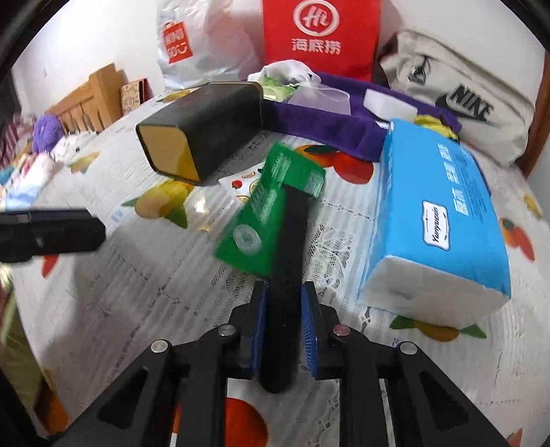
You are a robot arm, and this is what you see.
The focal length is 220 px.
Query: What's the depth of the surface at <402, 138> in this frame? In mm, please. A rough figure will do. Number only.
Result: 139
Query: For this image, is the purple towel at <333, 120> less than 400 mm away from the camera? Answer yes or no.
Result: yes
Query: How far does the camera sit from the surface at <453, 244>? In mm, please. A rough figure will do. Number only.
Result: 77
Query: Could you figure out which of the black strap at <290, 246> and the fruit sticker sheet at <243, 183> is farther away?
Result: fruit sticker sheet
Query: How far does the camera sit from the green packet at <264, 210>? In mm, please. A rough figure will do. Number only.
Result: 152
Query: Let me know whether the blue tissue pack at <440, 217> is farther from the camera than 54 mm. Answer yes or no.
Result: yes
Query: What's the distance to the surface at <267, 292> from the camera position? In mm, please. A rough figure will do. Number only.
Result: 120
